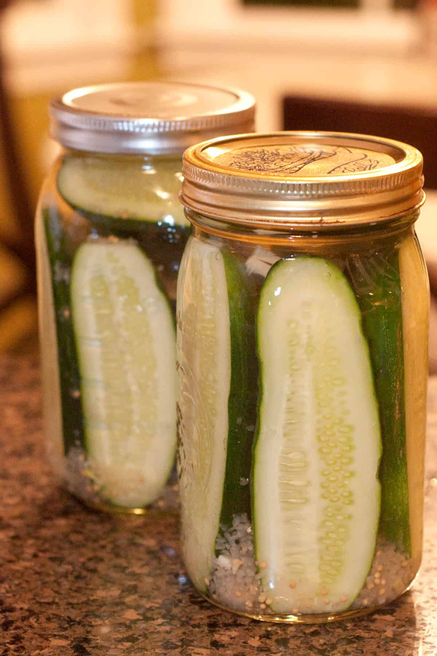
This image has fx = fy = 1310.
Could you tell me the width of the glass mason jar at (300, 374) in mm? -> 90mm
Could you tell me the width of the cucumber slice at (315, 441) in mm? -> 45mm
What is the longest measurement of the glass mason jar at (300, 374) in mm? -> 177mm
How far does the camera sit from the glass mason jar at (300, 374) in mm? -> 464mm
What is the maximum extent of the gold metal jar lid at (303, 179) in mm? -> 84mm
